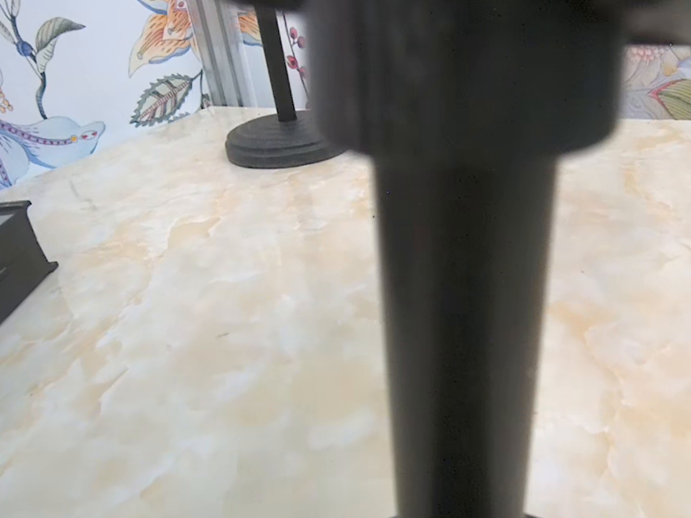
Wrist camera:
Give the depth of point column 331, row 515 relative to the camera. Report lengths in millimetres. Roughly is fine. 170
How long would a straight line from point column 128, row 378 to point column 658, row 178 be (millimetres)? Roughly is fine. 345
How much more depth does point column 282, row 366 have than point column 677, row 482 (millimetres)? Roughly is fine. 90
How far does point column 331, row 515 sit from point column 256, row 132 (millimetres)? Roughly is fine. 385
From this vantage point, how far off is point column 128, row 378 (millimetres)? Roughly is fine. 252
Tell me how far into the scene point column 658, row 178 sits, measured from the camera. Report lengths in millimetres. Roughly is fine. 349
Work out how far point column 229, row 249 is from point column 677, row 482. Report lengths in millimetres. Roughly is fine. 271
Give the depth of point column 256, row 132 relative to the camera. Report lengths in millimetres. Roughly is fine. 504
